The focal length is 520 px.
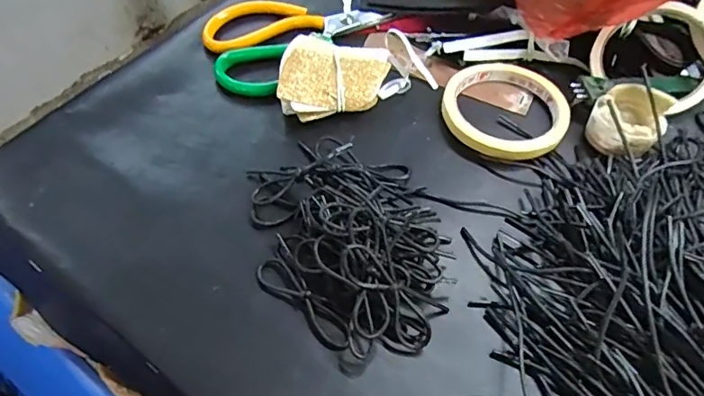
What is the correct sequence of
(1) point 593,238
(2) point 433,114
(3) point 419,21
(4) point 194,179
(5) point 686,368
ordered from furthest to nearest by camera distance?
(3) point 419,21, (2) point 433,114, (4) point 194,179, (1) point 593,238, (5) point 686,368

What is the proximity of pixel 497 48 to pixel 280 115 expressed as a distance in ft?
0.607

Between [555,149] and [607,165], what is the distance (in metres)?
0.037

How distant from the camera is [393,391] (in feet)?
0.951

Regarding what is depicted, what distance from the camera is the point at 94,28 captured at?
48.68 inches

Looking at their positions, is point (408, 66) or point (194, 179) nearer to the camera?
point (194, 179)

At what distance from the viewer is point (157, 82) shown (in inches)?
16.32

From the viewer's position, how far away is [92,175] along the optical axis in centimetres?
35.9

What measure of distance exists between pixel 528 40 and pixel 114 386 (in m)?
0.406

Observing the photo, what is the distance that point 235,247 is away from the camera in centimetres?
33.7

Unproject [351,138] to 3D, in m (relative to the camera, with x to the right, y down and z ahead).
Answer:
(0.000, -0.045, 0.388)

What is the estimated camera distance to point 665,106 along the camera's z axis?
36.2 cm

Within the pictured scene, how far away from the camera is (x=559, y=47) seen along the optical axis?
414mm

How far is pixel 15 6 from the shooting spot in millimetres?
1016

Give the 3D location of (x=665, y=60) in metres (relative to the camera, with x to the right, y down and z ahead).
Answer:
(0.257, -0.112, 0.424)

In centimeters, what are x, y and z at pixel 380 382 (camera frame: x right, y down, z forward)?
(1.6, 10.4, 29.1)

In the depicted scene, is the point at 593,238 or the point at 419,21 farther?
the point at 419,21

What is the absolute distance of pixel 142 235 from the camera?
0.340m

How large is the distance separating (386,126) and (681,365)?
23.9cm

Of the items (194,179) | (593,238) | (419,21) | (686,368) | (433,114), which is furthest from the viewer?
(419,21)

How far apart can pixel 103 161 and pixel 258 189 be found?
11.1 centimetres

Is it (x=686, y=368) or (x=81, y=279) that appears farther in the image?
(x=81, y=279)

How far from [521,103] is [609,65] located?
0.082 metres
